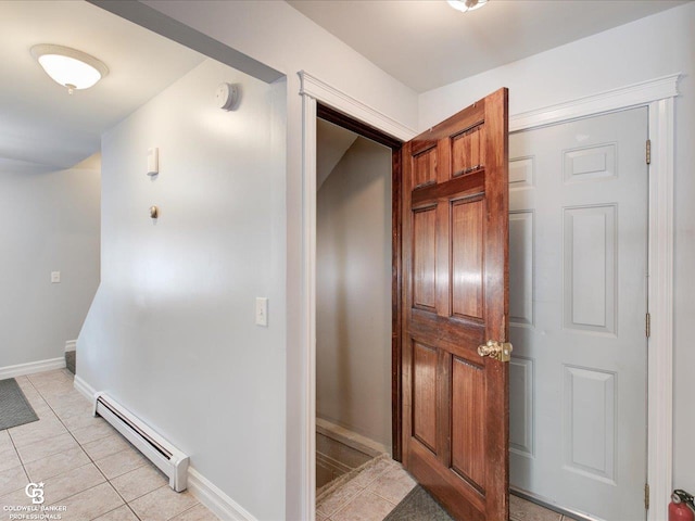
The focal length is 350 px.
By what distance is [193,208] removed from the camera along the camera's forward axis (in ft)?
6.48

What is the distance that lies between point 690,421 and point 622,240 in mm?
797

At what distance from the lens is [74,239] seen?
4281 mm

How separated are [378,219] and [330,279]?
2.28ft

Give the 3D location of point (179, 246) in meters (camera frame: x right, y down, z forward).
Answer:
(-1.01, -0.08, 2.08)

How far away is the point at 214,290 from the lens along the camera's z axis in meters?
1.83

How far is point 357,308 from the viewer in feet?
8.79

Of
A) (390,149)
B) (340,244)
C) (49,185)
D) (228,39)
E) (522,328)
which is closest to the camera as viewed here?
(228,39)

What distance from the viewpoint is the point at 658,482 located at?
1502 mm

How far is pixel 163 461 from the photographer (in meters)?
2.04

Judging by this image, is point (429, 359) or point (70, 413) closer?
point (429, 359)

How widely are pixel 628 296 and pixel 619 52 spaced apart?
1.14 meters

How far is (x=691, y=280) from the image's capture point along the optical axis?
1.45m

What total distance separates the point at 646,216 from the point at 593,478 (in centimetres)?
127

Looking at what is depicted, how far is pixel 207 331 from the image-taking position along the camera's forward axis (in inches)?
73.7

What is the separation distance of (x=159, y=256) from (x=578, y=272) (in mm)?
2448

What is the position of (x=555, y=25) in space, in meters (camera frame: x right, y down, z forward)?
(0.95, -1.08, 1.59)

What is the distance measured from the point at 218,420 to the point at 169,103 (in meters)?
1.91

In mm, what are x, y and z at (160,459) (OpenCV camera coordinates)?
(-1114, 1185, 2066)

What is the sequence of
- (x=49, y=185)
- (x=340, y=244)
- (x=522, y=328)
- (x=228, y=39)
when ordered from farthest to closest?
(x=49, y=185) → (x=340, y=244) → (x=522, y=328) → (x=228, y=39)

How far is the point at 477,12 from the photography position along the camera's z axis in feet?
4.93

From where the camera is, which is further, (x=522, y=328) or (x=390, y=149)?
(x=390, y=149)

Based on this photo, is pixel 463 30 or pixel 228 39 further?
pixel 463 30
